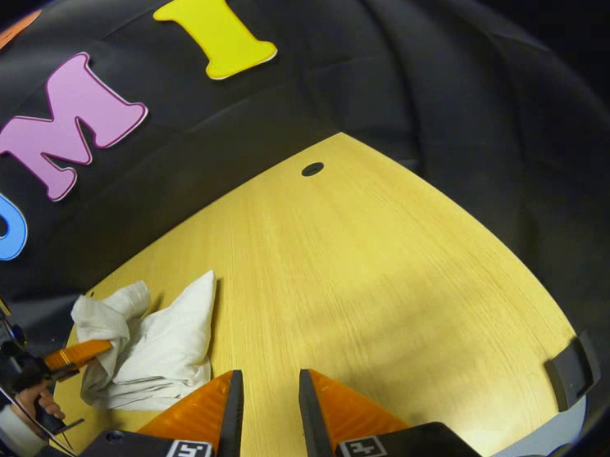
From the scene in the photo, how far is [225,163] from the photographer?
0.601 m

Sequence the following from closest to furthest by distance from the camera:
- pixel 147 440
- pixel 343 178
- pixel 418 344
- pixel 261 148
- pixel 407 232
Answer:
pixel 147 440 → pixel 418 344 → pixel 407 232 → pixel 343 178 → pixel 261 148

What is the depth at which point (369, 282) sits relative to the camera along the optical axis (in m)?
0.264

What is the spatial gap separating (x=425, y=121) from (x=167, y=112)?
55.8 centimetres

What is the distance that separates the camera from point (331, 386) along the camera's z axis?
10.8cm

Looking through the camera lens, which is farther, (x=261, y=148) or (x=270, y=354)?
(x=261, y=148)

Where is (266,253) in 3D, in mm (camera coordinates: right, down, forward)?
(-57, 41, 380)

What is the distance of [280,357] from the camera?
23.9 centimetres

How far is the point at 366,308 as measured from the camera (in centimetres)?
24.1

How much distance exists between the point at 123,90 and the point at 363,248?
0.570 meters

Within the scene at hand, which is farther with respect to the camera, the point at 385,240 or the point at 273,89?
the point at 273,89

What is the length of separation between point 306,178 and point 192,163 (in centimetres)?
27.9

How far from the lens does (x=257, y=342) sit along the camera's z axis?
26.5 centimetres

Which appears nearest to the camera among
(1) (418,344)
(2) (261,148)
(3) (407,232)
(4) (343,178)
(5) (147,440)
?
(5) (147,440)

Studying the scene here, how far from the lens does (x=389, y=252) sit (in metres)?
0.283

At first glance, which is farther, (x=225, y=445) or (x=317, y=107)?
(x=317, y=107)

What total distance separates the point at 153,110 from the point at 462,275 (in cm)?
61.8

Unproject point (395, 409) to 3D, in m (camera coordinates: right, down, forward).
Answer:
(0.081, 0.158, 0.155)

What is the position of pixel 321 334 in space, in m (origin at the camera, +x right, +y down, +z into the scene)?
(0.020, 0.118, 0.240)

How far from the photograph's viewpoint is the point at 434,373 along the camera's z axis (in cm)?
16.4

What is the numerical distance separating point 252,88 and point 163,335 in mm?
562

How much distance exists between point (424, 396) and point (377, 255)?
0.176 meters

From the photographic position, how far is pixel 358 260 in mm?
293
